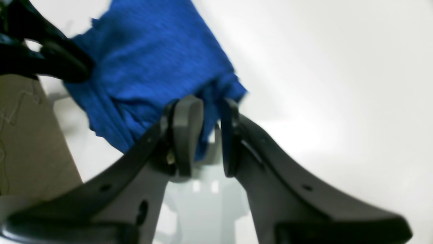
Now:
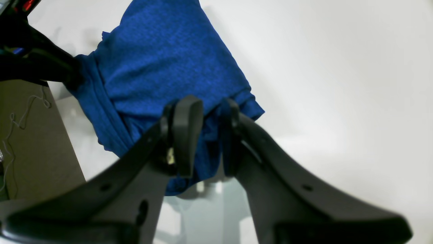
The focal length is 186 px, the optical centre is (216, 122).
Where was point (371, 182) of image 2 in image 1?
[348, 160]
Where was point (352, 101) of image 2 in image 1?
[332, 85]
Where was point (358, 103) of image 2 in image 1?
[337, 87]
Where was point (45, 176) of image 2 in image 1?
[37, 172]
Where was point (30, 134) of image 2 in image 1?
[21, 130]
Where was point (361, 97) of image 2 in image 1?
[340, 81]
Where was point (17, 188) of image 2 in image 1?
[9, 184]
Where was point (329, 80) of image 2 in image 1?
[311, 65]
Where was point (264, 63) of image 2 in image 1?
[250, 50]
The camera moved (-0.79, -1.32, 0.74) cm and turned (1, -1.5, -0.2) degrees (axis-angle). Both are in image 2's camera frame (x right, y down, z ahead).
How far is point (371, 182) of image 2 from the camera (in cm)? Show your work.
Match in image 1: (348, 160)
Lens distortion: small
Corrected for the turn = (348, 160) rotated by (-1, 1.5, 0.2) degrees = (356, 165)
Disparity in y = 165 − 182 = -17 px
Pixels from centre = 165 − 122 = 43 px
Depth = (focal length × move down − pixels from centre × move ahead) ÷ disparity = (186 × (-1.32) − 43 × 0.74) ÷ (-17) = (-245.52 − 31.82) ÷ (-17) = -277.34 ÷ (-17) = 16.3 cm
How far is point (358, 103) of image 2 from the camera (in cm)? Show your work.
Match in image 1: (337, 87)
Lens distortion: small
Corrected for the turn = (337, 87) rotated by (-1, 1.5, 0.2) degrees = (344, 90)
Disparity in x = 344 − 358 = -14 px
Pixels from centre = 344 − 216 = 128 px
Depth = (focal length × move right − pixels from centre × move ahead) ÷ disparity = (186 × (-0.79) − 128 × 0.74) ÷ (-14) = (-146.94 − 94.72) ÷ (-14) = -241.66 ÷ (-14) = 17.3 cm
